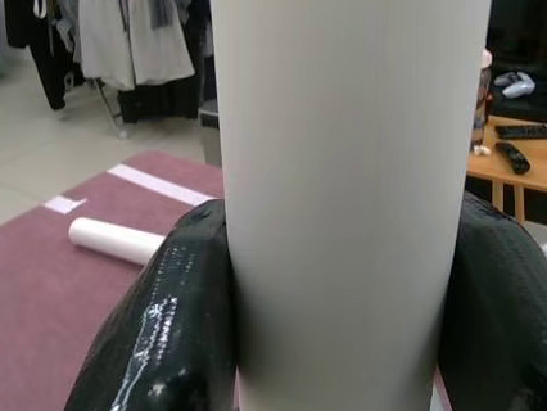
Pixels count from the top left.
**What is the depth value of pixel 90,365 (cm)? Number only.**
6.3

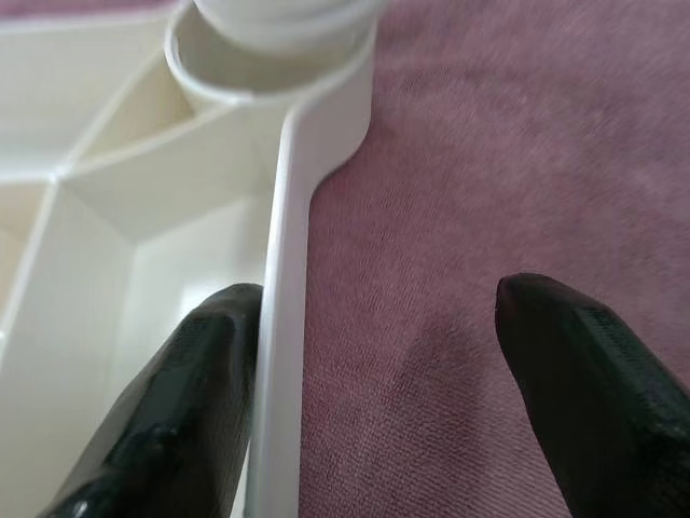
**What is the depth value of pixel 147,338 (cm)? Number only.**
14.0

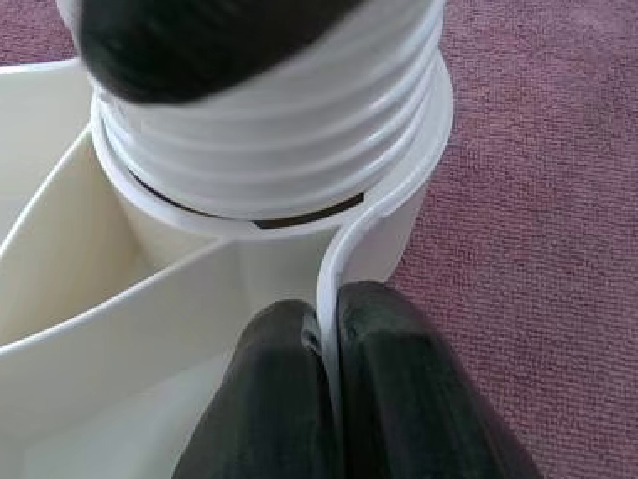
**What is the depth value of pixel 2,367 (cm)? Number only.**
12.4

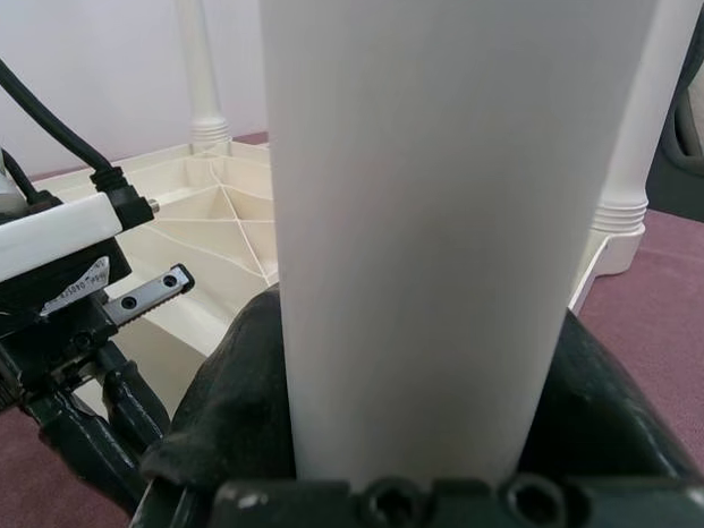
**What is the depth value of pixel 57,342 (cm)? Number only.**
15.3

